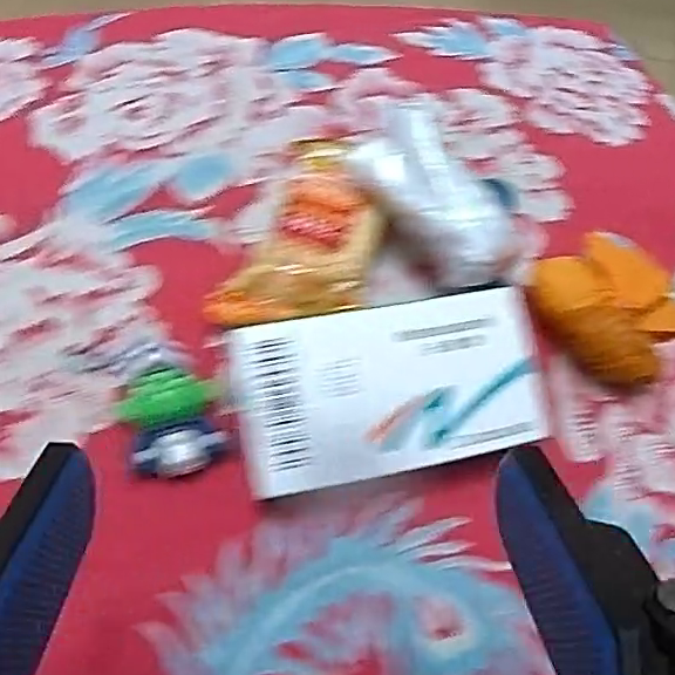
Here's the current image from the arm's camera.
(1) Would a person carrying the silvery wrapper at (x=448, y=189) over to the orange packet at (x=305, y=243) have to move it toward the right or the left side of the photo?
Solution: left
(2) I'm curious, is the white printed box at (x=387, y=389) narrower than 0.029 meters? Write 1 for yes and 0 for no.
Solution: 0
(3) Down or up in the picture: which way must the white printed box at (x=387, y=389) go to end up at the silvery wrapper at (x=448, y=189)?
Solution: up
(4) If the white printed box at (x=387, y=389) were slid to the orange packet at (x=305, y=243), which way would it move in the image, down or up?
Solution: up
